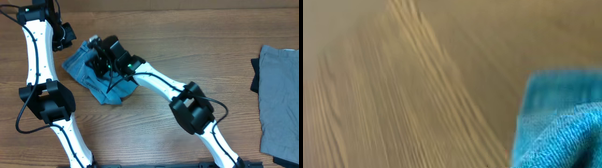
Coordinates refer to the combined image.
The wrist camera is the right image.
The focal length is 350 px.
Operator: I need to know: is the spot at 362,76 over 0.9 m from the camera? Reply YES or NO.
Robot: NO.
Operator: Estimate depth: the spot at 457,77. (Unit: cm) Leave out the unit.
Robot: 40
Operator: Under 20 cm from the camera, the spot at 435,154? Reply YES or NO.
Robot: NO.
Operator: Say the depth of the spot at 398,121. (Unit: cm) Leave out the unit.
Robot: 42
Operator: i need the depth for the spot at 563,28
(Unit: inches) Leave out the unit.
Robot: 14
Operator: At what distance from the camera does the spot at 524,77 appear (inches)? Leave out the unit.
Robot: 13
